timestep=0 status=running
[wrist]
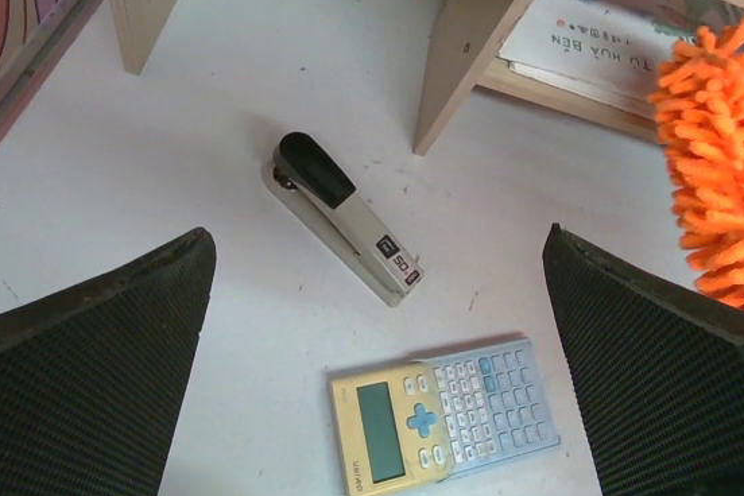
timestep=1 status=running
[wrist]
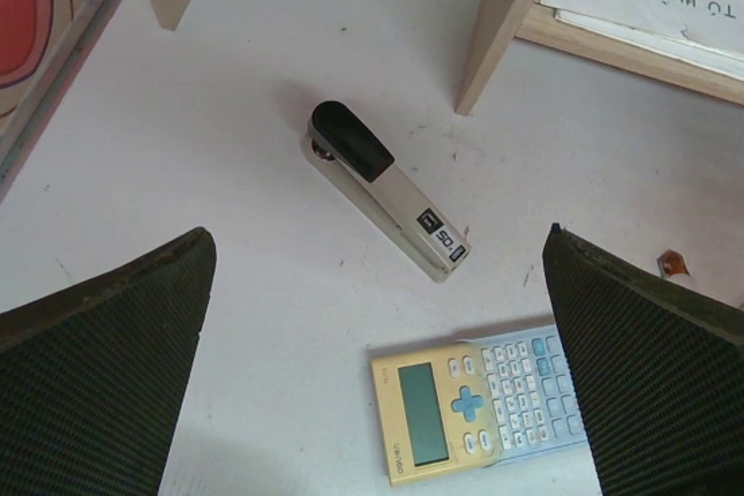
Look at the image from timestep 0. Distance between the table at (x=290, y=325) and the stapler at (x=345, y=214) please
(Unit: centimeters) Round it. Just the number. 9
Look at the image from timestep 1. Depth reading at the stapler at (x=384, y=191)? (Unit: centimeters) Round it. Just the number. 36
